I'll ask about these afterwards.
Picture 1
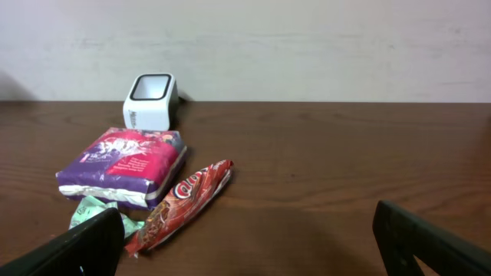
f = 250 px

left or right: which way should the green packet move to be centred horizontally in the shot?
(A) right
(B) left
(A)
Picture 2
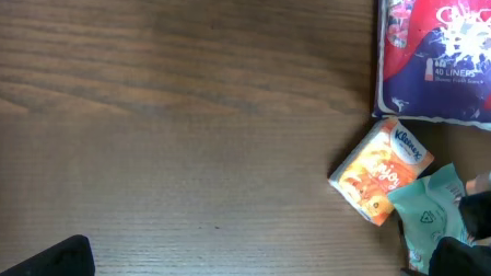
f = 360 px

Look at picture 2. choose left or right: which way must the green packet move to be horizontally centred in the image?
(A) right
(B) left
(B)
